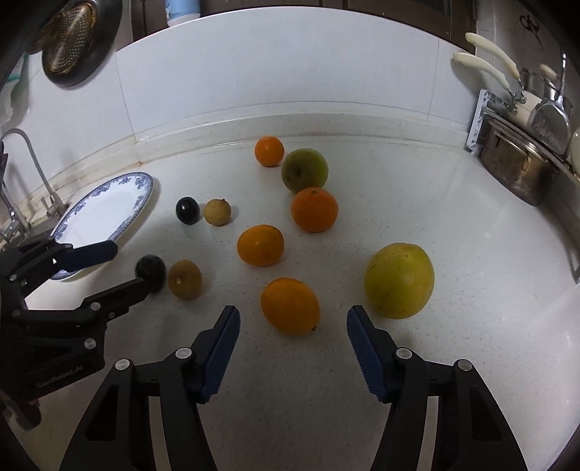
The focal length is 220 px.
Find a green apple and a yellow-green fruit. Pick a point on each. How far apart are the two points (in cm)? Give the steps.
Green apple: at (305, 167), depth ≈ 20.5 cm
Yellow-green fruit: at (399, 275), depth ≈ 11.6 cm
Difference in the image plane ≈ 10.6 cm
Depth difference = 20.5 - 11.6 = 8.9 cm
Total distance = √(difference in the image plane² + depth difference²) = √(10.6² + 8.9²) = 13.8 cm
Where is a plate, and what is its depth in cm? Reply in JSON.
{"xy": [103, 215], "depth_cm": 23.1}
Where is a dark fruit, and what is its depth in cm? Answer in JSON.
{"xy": [149, 267], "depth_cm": 14.8}
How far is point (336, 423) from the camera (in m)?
0.097
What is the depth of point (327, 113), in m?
0.328
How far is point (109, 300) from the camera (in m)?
0.096
